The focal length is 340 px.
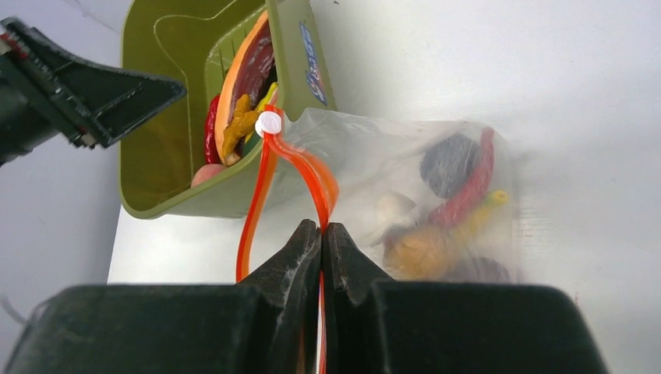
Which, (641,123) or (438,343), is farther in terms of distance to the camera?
(641,123)

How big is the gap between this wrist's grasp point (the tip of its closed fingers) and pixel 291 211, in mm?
335

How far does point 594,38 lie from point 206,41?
57.3cm

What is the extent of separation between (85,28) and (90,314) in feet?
3.092

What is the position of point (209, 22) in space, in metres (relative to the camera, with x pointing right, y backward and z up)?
(-0.208, -0.585, 0.286)

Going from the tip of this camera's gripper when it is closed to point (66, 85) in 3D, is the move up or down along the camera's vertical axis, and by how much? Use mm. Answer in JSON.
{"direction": "up", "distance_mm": 93}

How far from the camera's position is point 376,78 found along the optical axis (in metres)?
0.455

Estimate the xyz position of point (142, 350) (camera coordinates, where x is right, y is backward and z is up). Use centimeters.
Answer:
(-1.7, -3.0, -1.5)

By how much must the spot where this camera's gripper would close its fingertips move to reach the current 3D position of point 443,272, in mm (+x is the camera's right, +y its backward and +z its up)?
(116, -180, -67)

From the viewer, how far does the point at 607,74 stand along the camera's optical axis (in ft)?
1.049

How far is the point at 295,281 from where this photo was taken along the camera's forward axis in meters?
0.081

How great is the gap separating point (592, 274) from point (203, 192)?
0.376 meters

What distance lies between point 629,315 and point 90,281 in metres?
0.877

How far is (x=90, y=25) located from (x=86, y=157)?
30.4 centimetres

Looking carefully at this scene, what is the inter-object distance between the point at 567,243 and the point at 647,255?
0.055m

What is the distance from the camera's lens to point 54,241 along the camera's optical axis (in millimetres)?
660

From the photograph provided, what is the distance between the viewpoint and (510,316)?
0.032m

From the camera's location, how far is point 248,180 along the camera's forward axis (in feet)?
1.160

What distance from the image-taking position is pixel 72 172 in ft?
2.235

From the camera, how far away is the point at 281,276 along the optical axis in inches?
3.30

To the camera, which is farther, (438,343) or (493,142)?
(493,142)

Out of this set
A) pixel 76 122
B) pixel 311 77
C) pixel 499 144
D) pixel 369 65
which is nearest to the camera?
pixel 76 122

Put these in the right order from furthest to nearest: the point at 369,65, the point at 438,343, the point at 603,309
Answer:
1. the point at 369,65
2. the point at 603,309
3. the point at 438,343

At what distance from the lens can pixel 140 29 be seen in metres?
0.532

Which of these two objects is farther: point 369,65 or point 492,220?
point 369,65

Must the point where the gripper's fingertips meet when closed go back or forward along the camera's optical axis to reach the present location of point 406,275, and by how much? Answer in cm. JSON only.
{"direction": "forward", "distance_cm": 17.1}

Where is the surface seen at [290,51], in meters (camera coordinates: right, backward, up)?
(-0.039, -0.346, 0.139)
